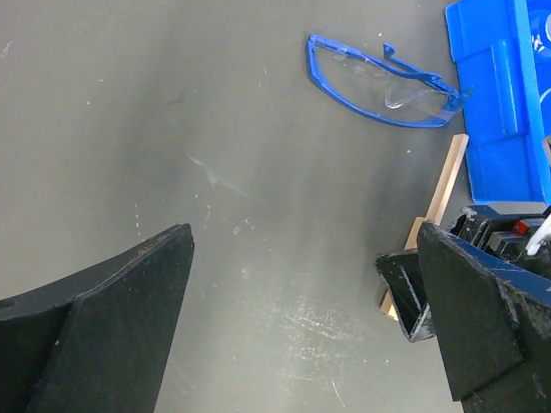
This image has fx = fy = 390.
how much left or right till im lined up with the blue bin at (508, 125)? right by 6.3 inches
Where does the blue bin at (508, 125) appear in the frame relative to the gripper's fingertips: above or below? above
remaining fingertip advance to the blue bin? 5.9 inches
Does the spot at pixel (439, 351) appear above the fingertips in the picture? no
